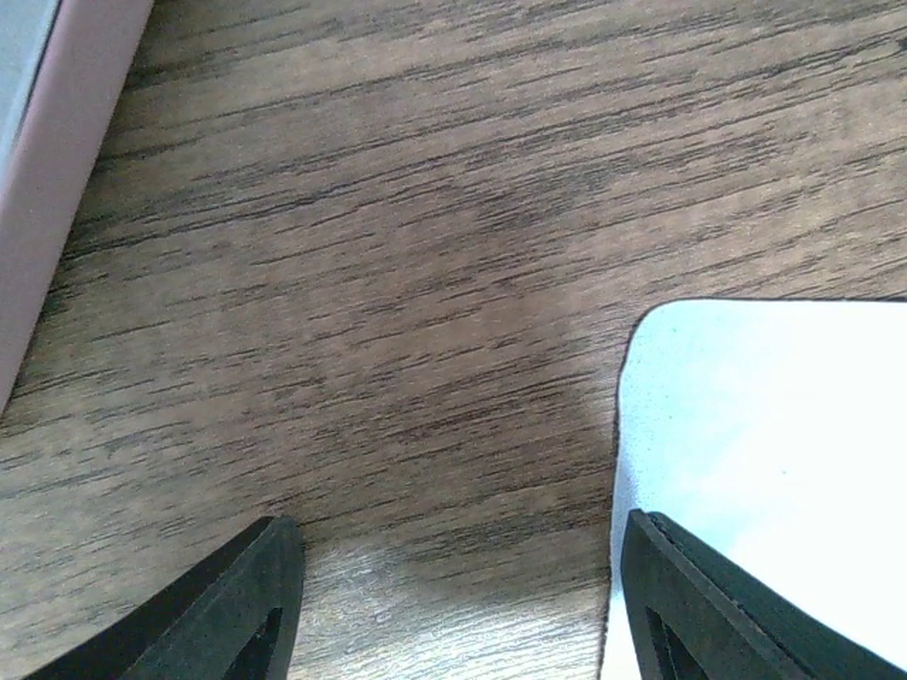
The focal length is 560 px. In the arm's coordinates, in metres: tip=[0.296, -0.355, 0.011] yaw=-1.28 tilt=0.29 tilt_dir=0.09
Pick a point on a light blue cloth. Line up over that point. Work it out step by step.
Light blue cloth: at (26, 34)
Spot straight below the gripper: (461, 537)
Error right in the image ≈ -0.052 m
Error up in the image ≈ 0.076 m
Image right, in the arm's axes = (cos(yaw), sin(yaw)) = (cos(-1.28), sin(-1.28)) = (0.287, -0.958)
Image up, in the arm's axes = (-sin(yaw), cos(yaw)) = (0.958, 0.287)
Move = error right * image right + error up * image up = -0.052 * (0.287, -0.958) + 0.076 * (0.958, 0.287) = (0.058, 0.072) m
Target = tip + move = (0.296, -0.355) + (0.058, 0.072) = (0.354, -0.283) m
Length of the move = sqrt(0.058^2 + 0.072^2) = 0.092 m
Lined up before moving (within 0.02 m)? 0.092 >= 0.02, so no
